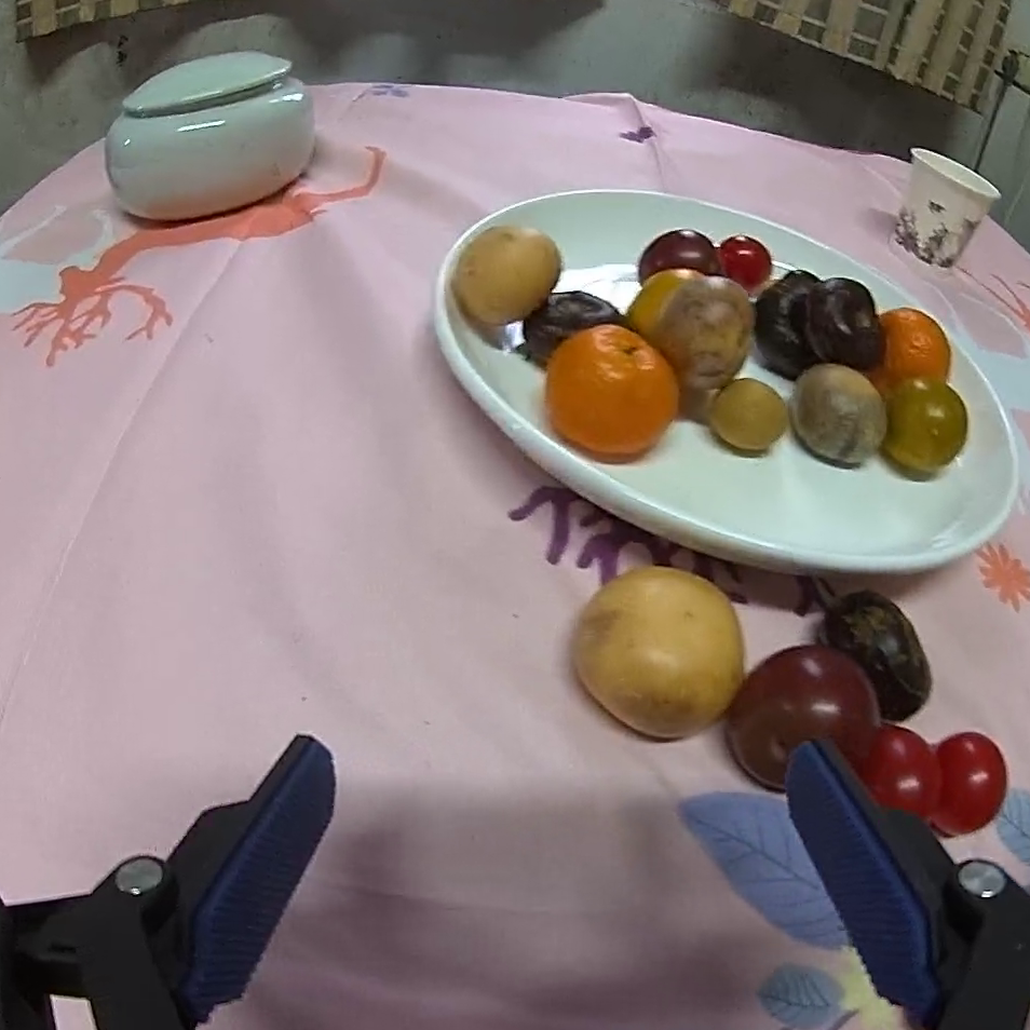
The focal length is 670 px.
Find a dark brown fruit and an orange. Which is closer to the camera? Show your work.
Dark brown fruit: pixel (861, 624), depth ≈ 17.7 cm
Orange: pixel (609, 381), depth ≈ 20.3 cm
Depths: 17.7 < 20.3
Closer: dark brown fruit
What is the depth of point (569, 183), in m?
0.370
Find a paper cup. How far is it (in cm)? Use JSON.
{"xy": [945, 205], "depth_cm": 36.0}
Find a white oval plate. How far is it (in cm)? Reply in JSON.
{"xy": [783, 507], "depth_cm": 22.6}
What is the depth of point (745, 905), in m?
0.151
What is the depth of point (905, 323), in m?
0.252
